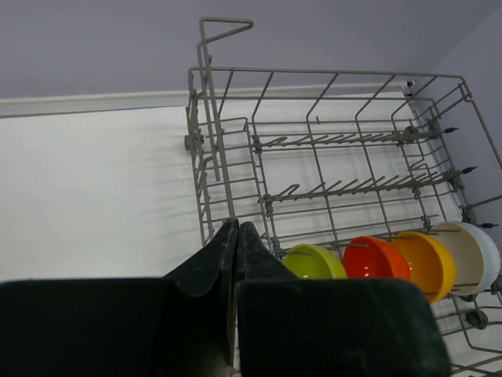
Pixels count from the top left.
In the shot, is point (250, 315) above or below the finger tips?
Below
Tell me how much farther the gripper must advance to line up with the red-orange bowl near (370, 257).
12 centimeters
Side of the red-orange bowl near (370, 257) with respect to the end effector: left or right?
Right
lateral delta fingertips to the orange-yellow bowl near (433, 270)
Right 26 centimeters
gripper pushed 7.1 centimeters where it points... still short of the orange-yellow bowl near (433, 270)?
Yes
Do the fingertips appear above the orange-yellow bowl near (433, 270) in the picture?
Yes
